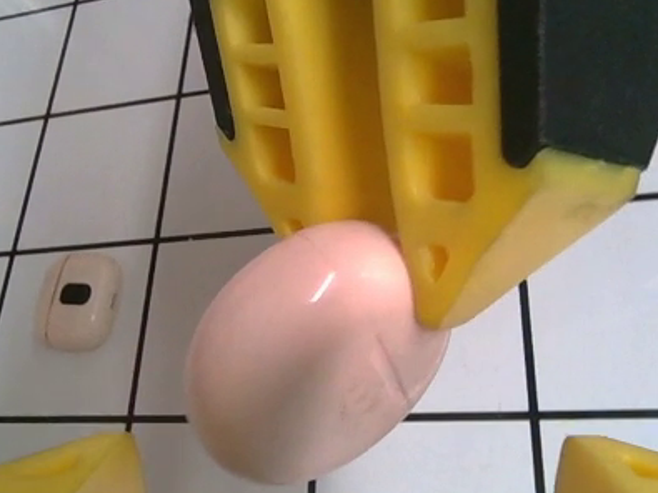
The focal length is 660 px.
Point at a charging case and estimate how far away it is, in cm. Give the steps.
Position in the image: (305, 362)
Edges: (193, 426), (410, 292)
Size in the image = √((410 − 193)² + (426 − 292)²) = 255 px
Real size ≈ 3.9 cm
Depth = focal length × real size ÷ size in the image = 660 × 3.9 ÷ 255 = 10.1 cm
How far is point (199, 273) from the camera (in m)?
0.36
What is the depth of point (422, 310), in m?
0.10
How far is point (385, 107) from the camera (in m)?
0.10
